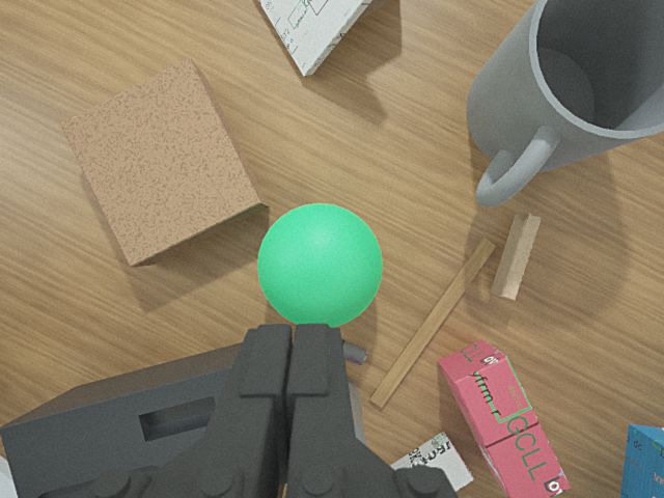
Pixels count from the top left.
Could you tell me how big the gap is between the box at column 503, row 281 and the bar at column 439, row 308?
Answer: about 0.6 centimeters
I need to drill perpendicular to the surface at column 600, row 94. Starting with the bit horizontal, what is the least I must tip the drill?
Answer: about 0 degrees
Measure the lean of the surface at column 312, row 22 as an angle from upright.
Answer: about 43 degrees
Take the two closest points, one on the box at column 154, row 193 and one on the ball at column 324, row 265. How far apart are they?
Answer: about 1.5 centimeters
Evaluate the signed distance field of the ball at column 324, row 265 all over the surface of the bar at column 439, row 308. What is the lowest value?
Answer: about 4.4 centimeters
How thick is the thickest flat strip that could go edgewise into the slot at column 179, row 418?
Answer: about 1.3 centimeters
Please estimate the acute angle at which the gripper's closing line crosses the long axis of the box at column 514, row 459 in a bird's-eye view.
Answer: about 65 degrees
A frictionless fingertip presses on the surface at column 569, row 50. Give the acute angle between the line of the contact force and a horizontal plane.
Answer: about 1 degree
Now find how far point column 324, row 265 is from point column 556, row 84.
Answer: about 18.2 centimeters
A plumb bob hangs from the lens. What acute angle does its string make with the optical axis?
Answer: about 2 degrees
